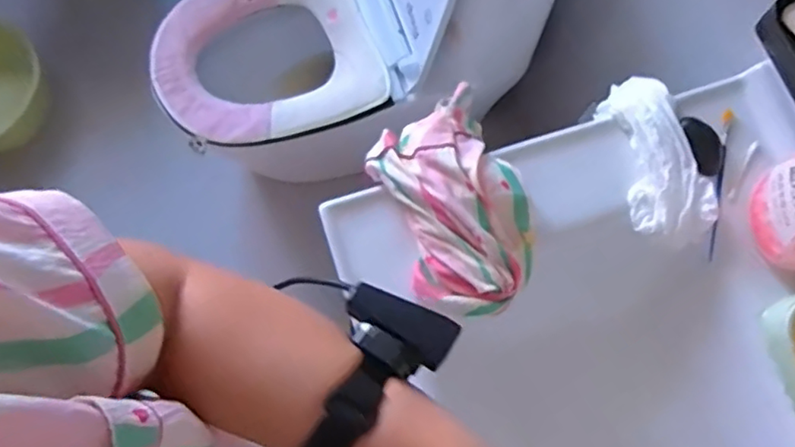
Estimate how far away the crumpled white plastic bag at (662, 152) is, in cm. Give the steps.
Opposite edges: (627, 79), (687, 244)
Physical size ≈ 18.2 cm
Size in the image = √((687 - 627)² + (244 - 79)²) = 176 px
Focal length ≈ 590 px
Distance = focal length × physical size / size in the image = 590 × 18.2 / 176 = 61.0 cm
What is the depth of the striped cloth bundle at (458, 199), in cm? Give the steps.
Opposite edges: (421, 120), (498, 312)
Physical size ≈ 20.1 cm
Size in the image = √((498 - 421)² + (312 - 120)²) = 207 px
Distance = focal length × physical size / size in the image = 590 × 20.1 / 207 = 57.3 cm
